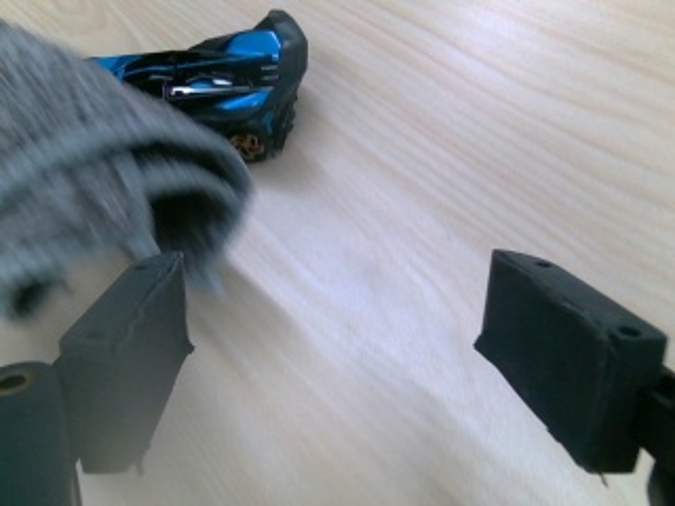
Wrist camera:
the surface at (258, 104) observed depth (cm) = 19.7
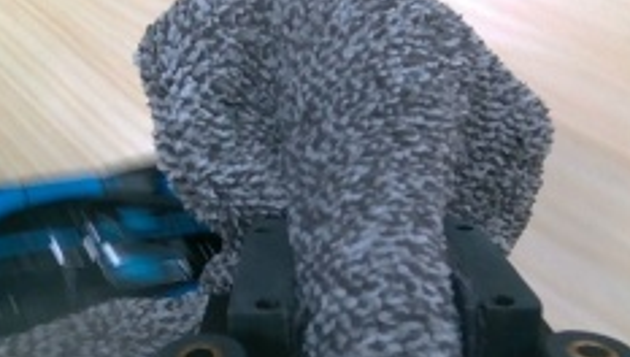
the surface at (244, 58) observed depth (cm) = 10.0
